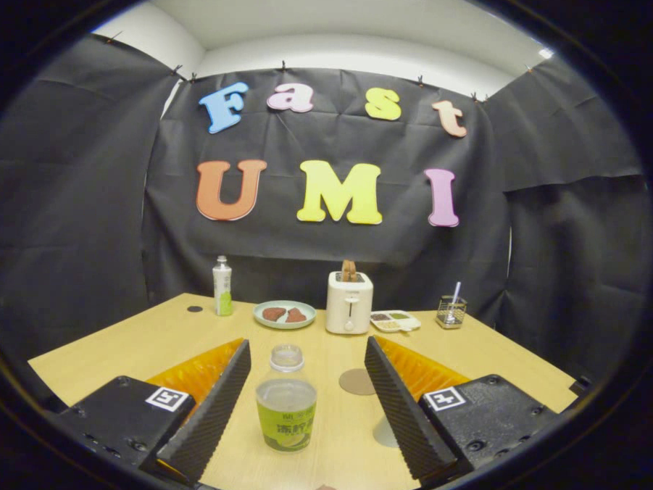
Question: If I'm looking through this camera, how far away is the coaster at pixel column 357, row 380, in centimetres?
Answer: Around 38.2 cm.

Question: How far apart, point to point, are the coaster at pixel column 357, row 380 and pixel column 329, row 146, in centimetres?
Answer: Around 98.5 cm.

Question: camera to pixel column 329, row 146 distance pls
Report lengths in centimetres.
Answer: Around 95.1 cm.

